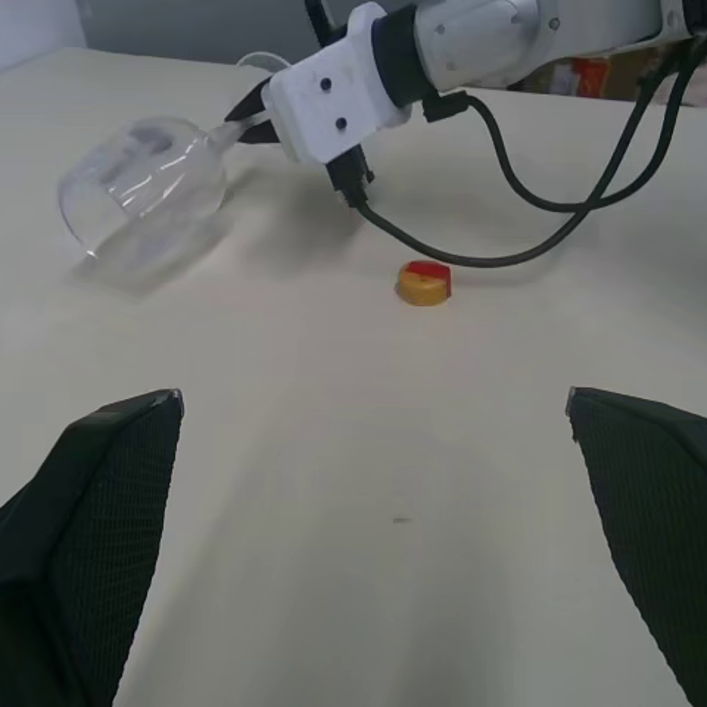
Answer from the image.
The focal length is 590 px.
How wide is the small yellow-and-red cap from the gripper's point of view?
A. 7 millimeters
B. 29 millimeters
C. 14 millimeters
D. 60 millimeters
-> B
